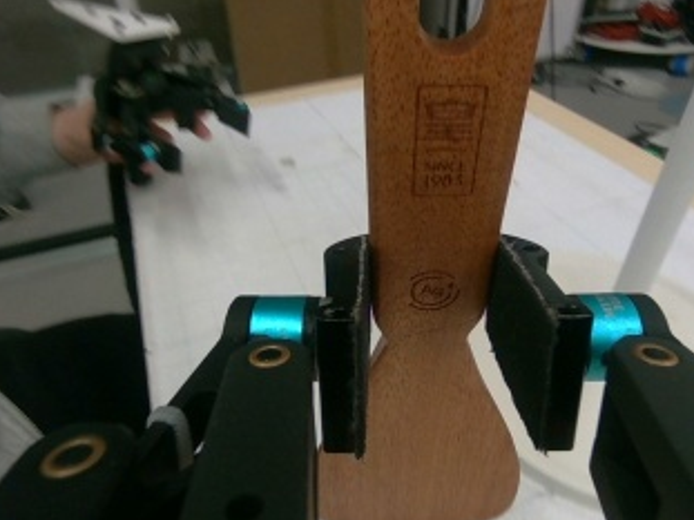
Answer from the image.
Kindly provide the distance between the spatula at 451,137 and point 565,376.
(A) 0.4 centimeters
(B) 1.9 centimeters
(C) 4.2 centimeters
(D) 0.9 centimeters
C
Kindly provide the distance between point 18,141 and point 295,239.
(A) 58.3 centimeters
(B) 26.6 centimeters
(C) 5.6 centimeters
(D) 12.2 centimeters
B
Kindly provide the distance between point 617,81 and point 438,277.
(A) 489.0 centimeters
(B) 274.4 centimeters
B
